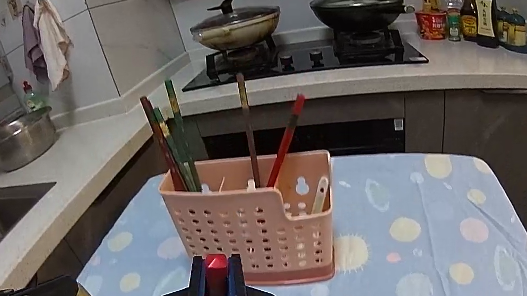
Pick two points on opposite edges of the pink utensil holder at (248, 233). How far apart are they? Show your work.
Physical size ≈ 17.7 cm
Edges: (175, 227), (332, 215)
Size in the image = √((332 - 175)² + (227 - 215)²) = 157 px
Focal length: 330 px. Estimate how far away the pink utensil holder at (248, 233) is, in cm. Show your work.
Distance = focal length · physical size / size in the image = 330 · 17.7 / 157 = 37.2 cm
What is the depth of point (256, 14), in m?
0.96
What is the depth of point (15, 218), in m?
0.76
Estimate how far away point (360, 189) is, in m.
0.49
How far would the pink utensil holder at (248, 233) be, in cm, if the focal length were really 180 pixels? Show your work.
Distance = focal length · physical size / size in the image = 180 · 17.7 / 157 = 20.3 cm
